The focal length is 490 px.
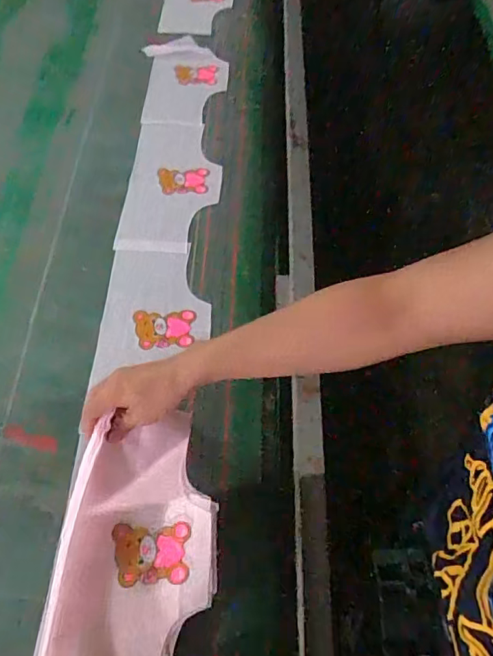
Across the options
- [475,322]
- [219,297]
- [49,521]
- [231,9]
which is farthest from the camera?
[231,9]

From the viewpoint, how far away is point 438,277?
42.2 cm

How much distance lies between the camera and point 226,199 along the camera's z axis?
81.2 cm

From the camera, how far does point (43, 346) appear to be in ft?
2.25

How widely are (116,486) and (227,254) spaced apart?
0.39 m

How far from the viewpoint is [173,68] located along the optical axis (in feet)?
3.13

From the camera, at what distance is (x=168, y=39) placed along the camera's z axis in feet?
3.21

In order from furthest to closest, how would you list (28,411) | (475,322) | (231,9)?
(231,9) → (28,411) → (475,322)

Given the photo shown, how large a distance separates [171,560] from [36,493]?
191mm

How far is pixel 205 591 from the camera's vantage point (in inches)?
19.85

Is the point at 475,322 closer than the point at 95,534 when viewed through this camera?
Yes

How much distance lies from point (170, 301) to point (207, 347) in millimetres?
213

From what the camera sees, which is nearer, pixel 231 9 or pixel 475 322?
pixel 475 322

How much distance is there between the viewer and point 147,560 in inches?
20.65

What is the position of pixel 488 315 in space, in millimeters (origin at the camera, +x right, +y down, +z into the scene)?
(195, -10, 399)

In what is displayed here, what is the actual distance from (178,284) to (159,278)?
0.03 m

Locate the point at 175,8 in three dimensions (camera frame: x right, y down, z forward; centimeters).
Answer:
(-17.0, -76.4, 117.7)

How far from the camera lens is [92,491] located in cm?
53.9

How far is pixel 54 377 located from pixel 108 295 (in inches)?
5.49

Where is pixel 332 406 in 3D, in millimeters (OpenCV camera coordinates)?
(111, 102, 642)

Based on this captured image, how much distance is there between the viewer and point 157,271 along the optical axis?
0.74 m

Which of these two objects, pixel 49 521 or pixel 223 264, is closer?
pixel 49 521

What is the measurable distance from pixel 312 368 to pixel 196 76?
709 millimetres
